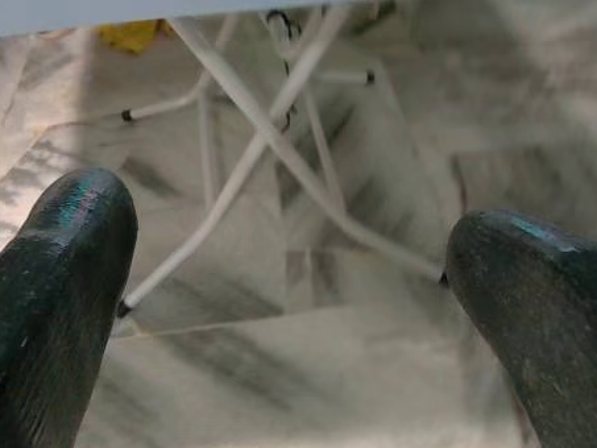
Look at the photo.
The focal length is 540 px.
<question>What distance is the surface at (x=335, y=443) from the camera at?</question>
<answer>That's 87.1 cm.</answer>
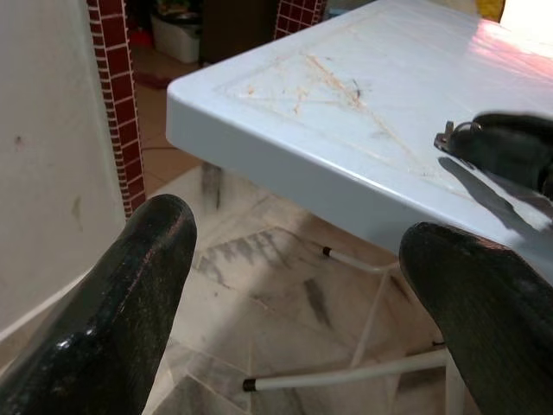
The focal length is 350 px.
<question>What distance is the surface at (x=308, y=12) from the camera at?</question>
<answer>That's 124.6 cm.</answer>
